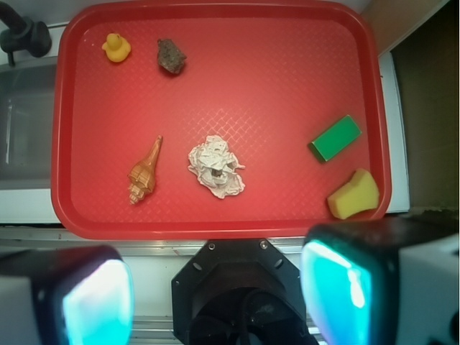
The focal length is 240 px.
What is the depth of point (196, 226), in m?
0.27
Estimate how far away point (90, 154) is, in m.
0.29
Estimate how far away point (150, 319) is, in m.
0.28
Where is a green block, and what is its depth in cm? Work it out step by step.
Pixel: (336, 137)
Opposite edges: (314, 155), (356, 122)
Apparent size = √((356 − 314)² + (155 − 122)²) = 53 px
Actual size ≈ 6.7 cm
Depth = focal length × actual size ÷ apparent size = 240 × 6.7 ÷ 53 = 30.3 cm
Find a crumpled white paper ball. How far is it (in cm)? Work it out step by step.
Pixel: (215, 167)
Opposite edges: (199, 145), (237, 194)
Apparent size = √((237 − 199)² + (194 − 145)²) = 62 px
Actual size ≈ 7.4 cm
Depth = focal length × actual size ÷ apparent size = 240 × 7.4 ÷ 62 = 28.6 cm
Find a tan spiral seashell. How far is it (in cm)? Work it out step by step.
Pixel: (146, 173)
Opposite edges: (133, 168), (155, 171)
Apparent size = √((155 − 133)² + (171 − 168)²) = 22 px
Actual size ≈ 2.6 cm
Depth = focal length × actual size ÷ apparent size = 240 × 2.6 ÷ 22 = 28.4 cm
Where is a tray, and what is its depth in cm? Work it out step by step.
Pixel: (287, 78)
Opposite edges: (54, 120), (384, 120)
Apparent size = 384 − 54 = 330 px
Actual size ≈ 40.9 cm
Depth = focal length × actual size ÷ apparent size = 240 × 40.9 ÷ 330 = 29.7 cm
